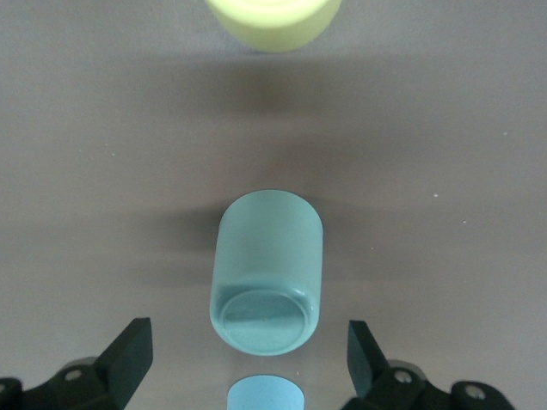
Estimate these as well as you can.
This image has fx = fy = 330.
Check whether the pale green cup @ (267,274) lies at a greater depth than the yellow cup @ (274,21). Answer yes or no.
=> Yes
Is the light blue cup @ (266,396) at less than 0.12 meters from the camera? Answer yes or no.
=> No
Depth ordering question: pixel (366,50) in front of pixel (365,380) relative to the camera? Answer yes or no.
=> No
